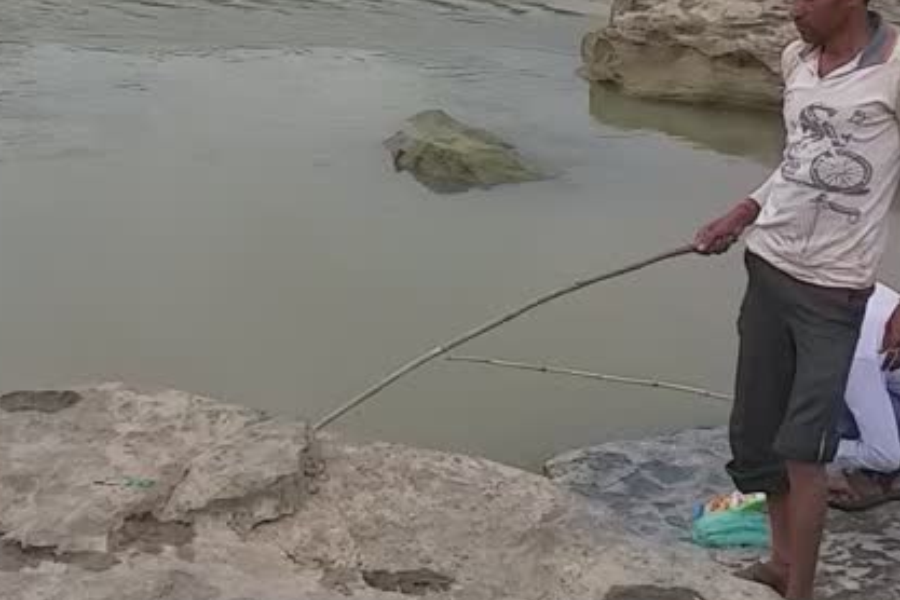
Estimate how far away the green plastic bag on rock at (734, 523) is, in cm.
385.2
